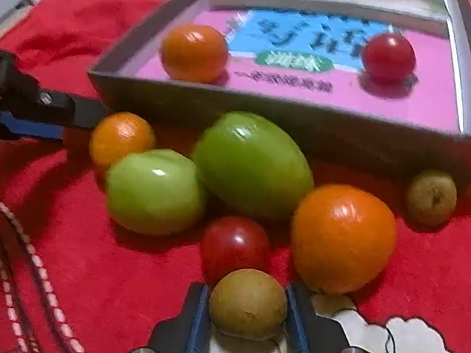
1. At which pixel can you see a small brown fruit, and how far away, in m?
x=431, y=197, 0.125 meters
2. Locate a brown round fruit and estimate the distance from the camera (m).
x=247, y=304, 0.106 meters
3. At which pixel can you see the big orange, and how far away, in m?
x=343, y=238, 0.112 meters
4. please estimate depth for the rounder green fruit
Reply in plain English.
Looks like 0.140 meters.
